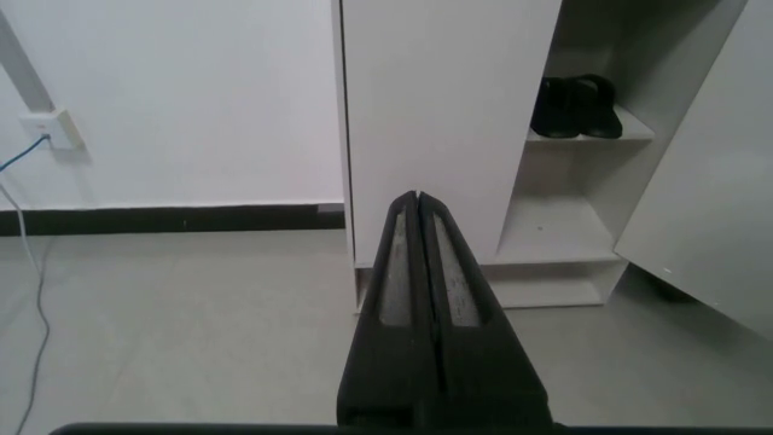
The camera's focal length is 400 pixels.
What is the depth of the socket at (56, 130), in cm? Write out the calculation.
Physical size ≈ 9.0 cm
Edges: (28, 134), (77, 128)
Size in pixels = √((77 - 28)² + (134 - 128)²) = 49 px
Depth = focal length × physical size / size in pixels = 400 × 9.0 / 49 = 73.5 cm
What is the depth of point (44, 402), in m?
0.67
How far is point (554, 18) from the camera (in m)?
0.45
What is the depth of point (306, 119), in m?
0.81
